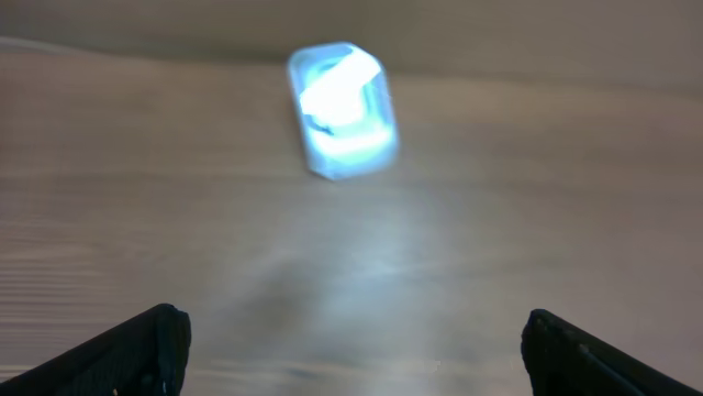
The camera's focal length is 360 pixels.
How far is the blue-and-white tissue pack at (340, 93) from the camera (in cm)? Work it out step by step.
True size ≈ 15.1 cm
Edges: (330, 44), (358, 174)
Size in the image = sqrt((358 - 330)^2 + (174 - 44)^2) = 133 px
Depth = focal length * true size / size in the image = 360 * 15.1 / 133 = 40.9 cm
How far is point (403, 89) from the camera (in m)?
0.493
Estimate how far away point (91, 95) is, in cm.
45.0
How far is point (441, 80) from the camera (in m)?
0.503
